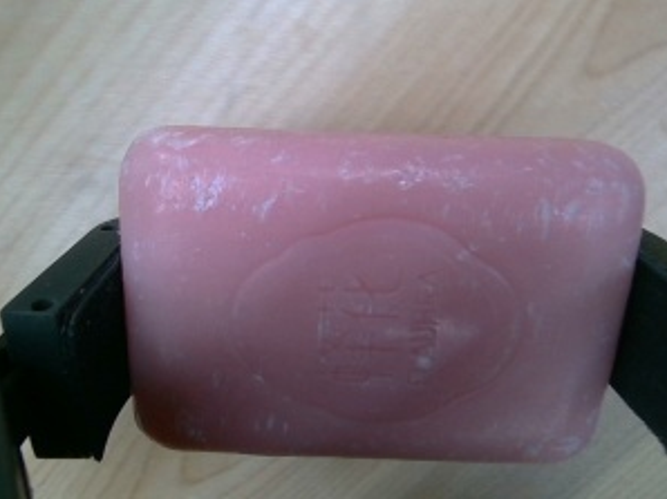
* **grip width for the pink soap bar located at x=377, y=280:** 5.0 cm
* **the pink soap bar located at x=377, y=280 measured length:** 7.6 cm
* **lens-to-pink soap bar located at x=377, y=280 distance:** 7.0 cm
